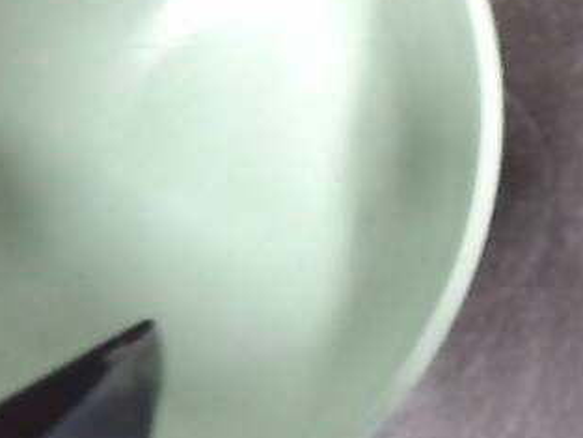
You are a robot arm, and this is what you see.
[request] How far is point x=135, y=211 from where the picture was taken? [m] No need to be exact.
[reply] 0.21 meters
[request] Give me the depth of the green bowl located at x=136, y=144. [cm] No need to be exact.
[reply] 21 centimeters
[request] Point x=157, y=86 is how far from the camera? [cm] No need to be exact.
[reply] 21 centimeters
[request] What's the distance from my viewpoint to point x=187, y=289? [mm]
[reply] 203 millimeters
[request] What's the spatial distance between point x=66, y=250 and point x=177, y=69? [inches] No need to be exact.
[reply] 2 inches
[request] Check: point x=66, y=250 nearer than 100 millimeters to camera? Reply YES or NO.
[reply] NO
